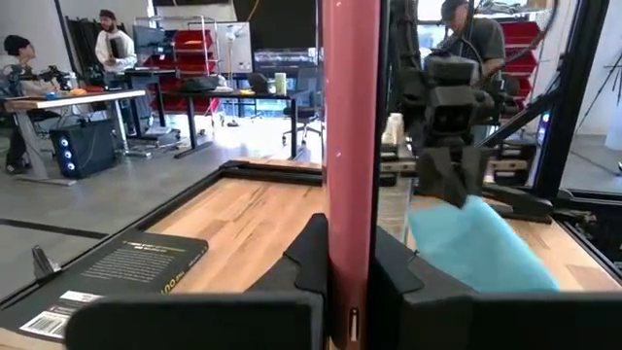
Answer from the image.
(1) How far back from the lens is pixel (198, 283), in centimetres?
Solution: 42.3 cm
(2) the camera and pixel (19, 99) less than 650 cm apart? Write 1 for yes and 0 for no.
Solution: 1
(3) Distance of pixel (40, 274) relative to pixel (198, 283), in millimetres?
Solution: 198 mm
